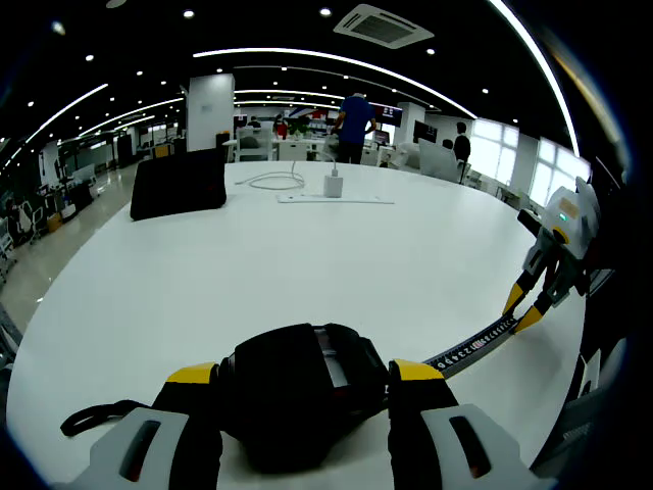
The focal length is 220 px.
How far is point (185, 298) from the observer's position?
201 millimetres

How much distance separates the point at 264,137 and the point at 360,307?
9.826ft

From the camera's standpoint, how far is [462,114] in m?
3.991

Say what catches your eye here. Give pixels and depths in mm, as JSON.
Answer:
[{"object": "black tape measure case", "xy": [300, 386], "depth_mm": 68}]

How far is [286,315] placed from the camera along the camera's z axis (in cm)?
20.0

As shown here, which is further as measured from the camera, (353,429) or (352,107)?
(352,107)

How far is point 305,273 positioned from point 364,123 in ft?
10.011

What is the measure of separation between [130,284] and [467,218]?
30.46 inches

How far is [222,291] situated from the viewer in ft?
0.713

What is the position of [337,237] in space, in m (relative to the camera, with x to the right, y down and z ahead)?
(0.034, -0.033, 0.339)

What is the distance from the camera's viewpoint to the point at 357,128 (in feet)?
8.399

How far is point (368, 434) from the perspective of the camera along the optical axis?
11.0 centimetres

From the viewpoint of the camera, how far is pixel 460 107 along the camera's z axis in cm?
356.6

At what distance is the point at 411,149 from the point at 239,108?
17.672 feet

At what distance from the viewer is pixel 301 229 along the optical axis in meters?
0.350

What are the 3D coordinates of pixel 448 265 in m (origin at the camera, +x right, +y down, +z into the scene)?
(0.208, 0.012, 0.295)

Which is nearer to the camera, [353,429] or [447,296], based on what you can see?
[353,429]

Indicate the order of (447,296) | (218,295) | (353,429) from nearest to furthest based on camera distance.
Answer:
(353,429) → (218,295) → (447,296)
